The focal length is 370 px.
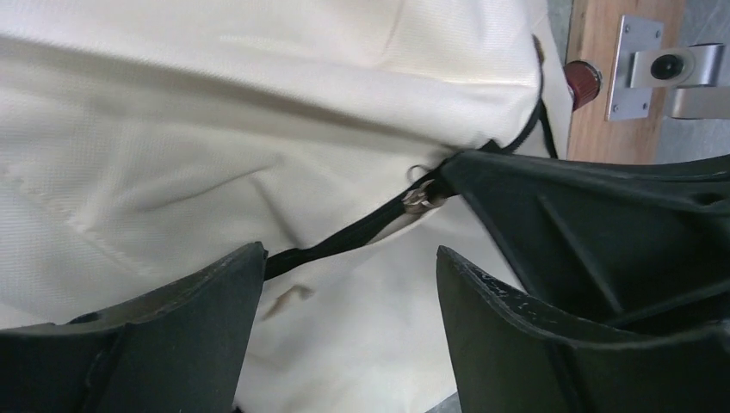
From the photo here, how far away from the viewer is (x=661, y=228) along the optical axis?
0.119 meters

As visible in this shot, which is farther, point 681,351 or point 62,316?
point 62,316

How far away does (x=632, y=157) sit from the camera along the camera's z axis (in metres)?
0.436

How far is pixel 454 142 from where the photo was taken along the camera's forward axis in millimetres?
152

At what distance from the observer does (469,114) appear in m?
0.148

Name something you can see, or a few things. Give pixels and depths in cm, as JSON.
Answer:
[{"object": "metal slider", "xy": [419, 200], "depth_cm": 15.9}]

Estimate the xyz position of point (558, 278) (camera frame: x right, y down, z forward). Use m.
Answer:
(0.074, 0.026, 0.140)

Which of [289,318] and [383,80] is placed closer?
[383,80]

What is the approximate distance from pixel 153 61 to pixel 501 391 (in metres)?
0.122

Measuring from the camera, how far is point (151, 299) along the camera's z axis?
0.087 metres

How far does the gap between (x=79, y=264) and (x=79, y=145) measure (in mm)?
40

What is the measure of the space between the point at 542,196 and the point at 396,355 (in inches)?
5.86

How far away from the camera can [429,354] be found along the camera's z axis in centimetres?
25.2

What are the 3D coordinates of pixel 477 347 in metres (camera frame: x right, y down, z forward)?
(0.028, 0.034, 0.092)

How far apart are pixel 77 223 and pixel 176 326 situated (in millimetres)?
63

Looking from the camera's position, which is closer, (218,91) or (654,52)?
(218,91)

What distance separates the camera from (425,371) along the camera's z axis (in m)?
0.252

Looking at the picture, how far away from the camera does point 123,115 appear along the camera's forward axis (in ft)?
0.360
